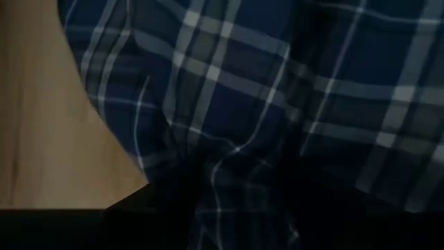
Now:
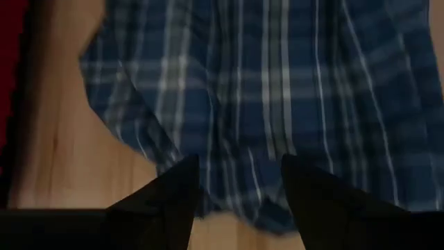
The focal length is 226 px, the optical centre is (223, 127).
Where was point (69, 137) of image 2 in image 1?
[29, 142]
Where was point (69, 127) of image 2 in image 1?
[27, 124]
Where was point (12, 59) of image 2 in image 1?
out of view
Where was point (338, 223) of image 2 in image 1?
on the gripper
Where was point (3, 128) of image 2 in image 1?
out of view
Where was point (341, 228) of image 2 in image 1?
on the gripper
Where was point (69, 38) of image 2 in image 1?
out of view
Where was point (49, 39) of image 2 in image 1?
out of view
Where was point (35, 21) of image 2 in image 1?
out of view
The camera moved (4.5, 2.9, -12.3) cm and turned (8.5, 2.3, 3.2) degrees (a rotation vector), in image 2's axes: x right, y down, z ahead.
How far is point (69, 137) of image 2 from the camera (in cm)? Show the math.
Same point in image 1: (29, 142)
Lens distortion: small
With the camera's turn undone = (29, 142) rotated by (-8.5, -2.3, -3.2) degrees = (10, 189)
Disparity in x = 10 - 69 = -59 px
Pixels from centre = 10 - 223 = -213 px
Depth = (focal length * move right - pixels from centre * move ahead) / disparity = (226 * 4.5 - (-213) * (-12.3)) / (-59) = (1017 - 2619.9) / (-59) = -1602.9 / (-59) = 27.2 cm
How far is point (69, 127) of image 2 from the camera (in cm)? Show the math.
Same point in image 1: (27, 124)
Lens distortion: small
With the camera's turn undone = (27, 124) rotated by (-8.5, -2.3, -3.2) degrees = (9, 170)
Disparity in x = 9 - 69 = -60 px
Pixels from centre = 9 - 223 = -214 px
Depth = (focal length * move right - pixels from centre * move ahead) / disparity = (226 * 4.5 - (-214) * (-12.3)) / (-60) = (1017 - 2632.2) / (-60) = -1615.2 / (-60) = 26.9 cm
